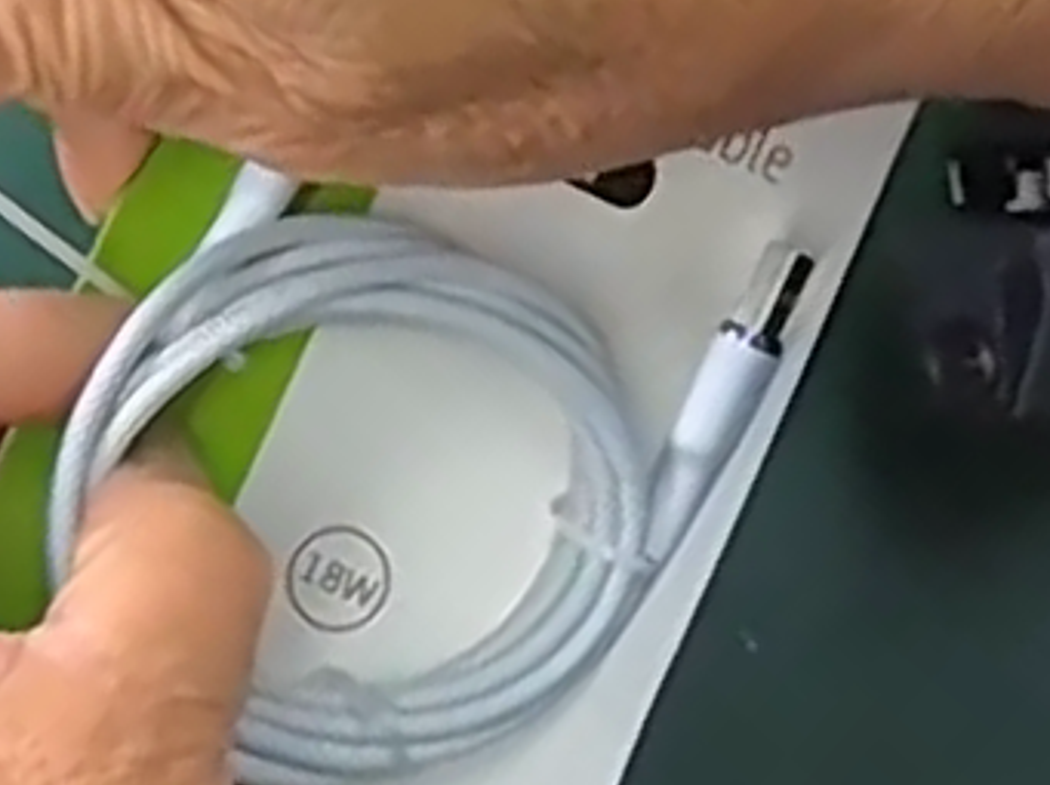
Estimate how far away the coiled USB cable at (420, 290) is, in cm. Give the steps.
Edge pixels: (52, 468), (725, 468)
Actual size: about 9.0 cm
Size in pixels = 725 - 52 = 673 px
Focal length: about 1790 px
Distance from the camera = focal length * actual size / size in pixels = 1790 * 9.0 / 673 = 23.9 cm
